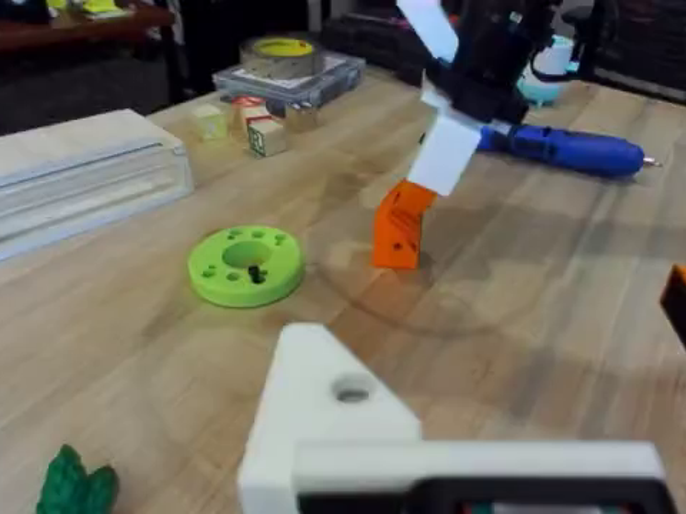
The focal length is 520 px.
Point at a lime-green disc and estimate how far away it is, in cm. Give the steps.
Position in the image: (236, 280)
Endpoints: (187, 266), (303, 266)
Size in the image = 303 − 187 = 116 px
Real size ≈ 8.7 cm
Distance = focal length × real size / size in the image = 520 × 8.7 / 116 = 39.0 cm
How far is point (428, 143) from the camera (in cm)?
35.5
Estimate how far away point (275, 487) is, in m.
0.111
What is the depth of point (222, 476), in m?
0.291
